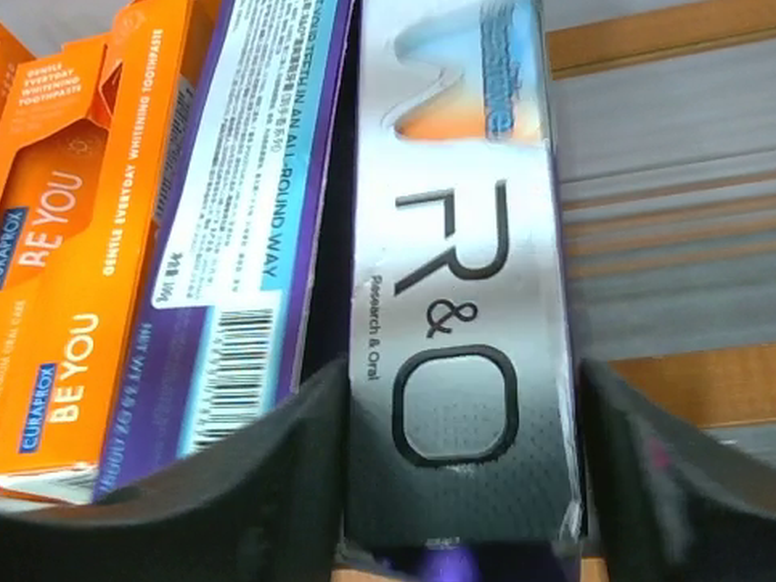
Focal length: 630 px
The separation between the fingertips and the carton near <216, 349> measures 0.059 meters.
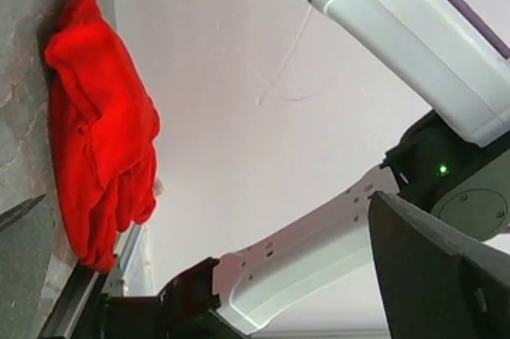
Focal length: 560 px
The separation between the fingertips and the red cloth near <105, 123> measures 0.337 meters.
